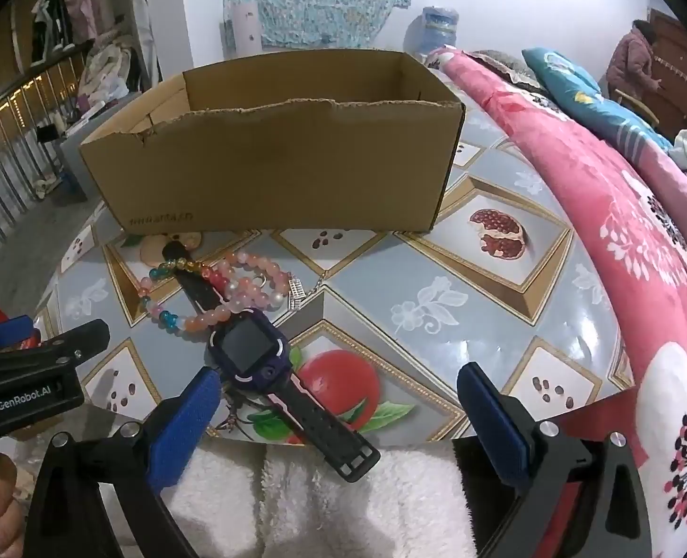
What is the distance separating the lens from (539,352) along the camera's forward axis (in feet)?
0.539

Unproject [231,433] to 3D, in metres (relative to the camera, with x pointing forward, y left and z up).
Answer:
(0.141, 0.064, -0.089)

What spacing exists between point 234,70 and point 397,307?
36.2 centimetres

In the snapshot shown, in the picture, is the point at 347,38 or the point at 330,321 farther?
the point at 347,38

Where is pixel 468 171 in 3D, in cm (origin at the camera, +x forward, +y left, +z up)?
(30.3, -14.8, 12.7)

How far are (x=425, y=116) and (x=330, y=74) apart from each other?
0.791 feet

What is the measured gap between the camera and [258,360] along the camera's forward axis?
15.5cm

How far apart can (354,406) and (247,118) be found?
19.2 cm

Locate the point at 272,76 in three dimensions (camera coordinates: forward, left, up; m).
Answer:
(0.309, 0.092, 0.269)

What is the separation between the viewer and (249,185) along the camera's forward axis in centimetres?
20.6

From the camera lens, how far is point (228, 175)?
19.9 centimetres

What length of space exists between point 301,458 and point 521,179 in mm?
356

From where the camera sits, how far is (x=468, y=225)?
24.7 cm

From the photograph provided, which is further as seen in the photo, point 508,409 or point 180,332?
point 180,332

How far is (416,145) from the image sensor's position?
0.566 ft

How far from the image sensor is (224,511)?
11.1 centimetres

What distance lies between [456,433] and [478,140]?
0.382m

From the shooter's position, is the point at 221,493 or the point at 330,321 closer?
the point at 221,493

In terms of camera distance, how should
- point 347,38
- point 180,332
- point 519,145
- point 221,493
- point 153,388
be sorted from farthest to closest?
point 347,38, point 519,145, point 180,332, point 153,388, point 221,493

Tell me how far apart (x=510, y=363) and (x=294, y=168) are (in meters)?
0.199

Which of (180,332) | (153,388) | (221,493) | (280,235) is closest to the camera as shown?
(221,493)

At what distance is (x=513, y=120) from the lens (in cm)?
41.3

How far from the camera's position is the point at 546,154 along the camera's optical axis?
0.327 m
